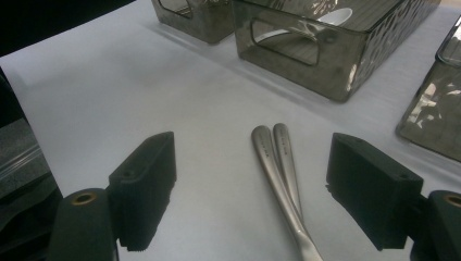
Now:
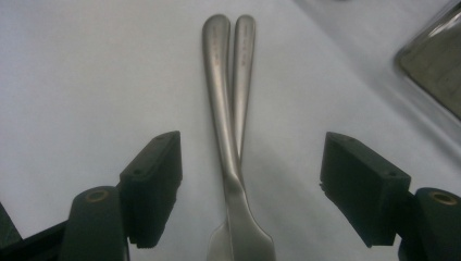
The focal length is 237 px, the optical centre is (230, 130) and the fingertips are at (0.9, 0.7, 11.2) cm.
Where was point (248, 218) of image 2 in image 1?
out of view
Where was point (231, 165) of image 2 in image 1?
[296, 224]
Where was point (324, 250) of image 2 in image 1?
out of view
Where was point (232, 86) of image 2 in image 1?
[281, 170]
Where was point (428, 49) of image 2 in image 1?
[417, 122]
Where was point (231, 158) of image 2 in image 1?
[292, 217]
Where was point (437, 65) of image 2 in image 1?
[430, 131]
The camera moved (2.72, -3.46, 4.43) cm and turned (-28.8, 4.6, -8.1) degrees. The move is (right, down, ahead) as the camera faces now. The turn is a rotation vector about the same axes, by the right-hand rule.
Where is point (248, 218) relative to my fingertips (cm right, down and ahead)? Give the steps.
In image 1: out of view, so can't triangulate
Depth ≈ 12.6 cm
Right of the camera = (x − centre x) × depth / focal length = (248 − 230) × 12.6 / 237 = 1.0 cm
Down from the camera = (y − centre y) × depth / focal length = (218 − 130) × 12.6 / 237 = 4.7 cm
Offset = (right, down, depth) − fingertips = (1.0, 4.7, 12.6) − (0.9, 0.7, 11.2) = (0.1, 4.0, 1.4) cm
If I closed now, would that point be between the fingertips? no
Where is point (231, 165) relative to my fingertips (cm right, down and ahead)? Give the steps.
In image 1: (296, 224)
Lens distortion: small
Corrected for the turn = (296, 224) rotated by (28.8, -4.6, 8.1) degrees = (267, 106)
Parallax in y = 106 − 165 = -59 px
Pixels from centre = 106 − 130 = -24 px
Depth = (focal length × move down − pixels from centre × move ahead) / parallax = (237 × (-3.46) − (-24) × 4.43) / (-59) = (-820.02 − (-106.32)) / (-59) = -713.7 / (-59) = 12.1 cm
Right of the camera = (x − centre x) × depth / focal length = (231 − 230) × 12.1 / 237 = 0.1 cm
Down from the camera = (y − centre y) × depth / focal length = (165 − 130) × 12.1 / 237 = 1.8 cm
Offset = (right, down, depth) − fingertips = (0.1, 1.8, 12.1) − (0.9, 0.7, 11.2) = (-0.8, 1.1, 0.9) cm
If I closed now, would that point be between the fingertips? maybe
